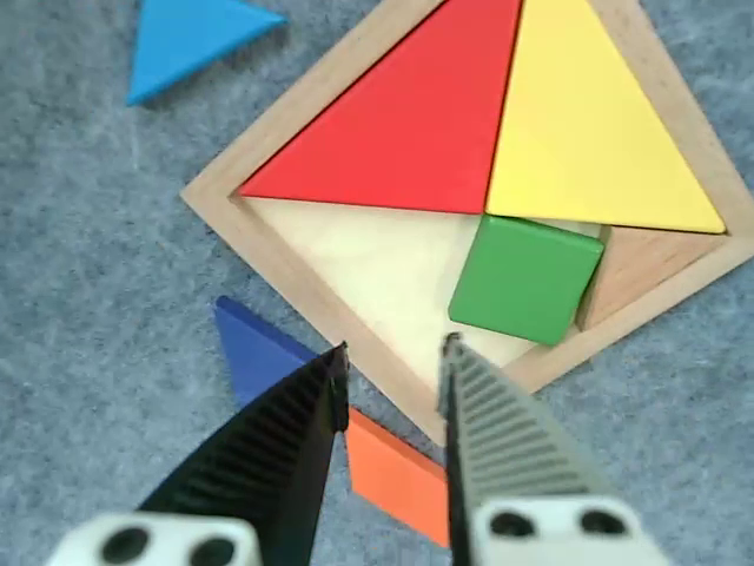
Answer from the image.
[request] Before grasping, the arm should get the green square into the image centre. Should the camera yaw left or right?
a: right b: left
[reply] a
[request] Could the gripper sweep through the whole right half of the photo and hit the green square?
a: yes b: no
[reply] a
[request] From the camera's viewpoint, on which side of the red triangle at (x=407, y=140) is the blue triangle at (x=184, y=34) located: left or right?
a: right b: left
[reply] b
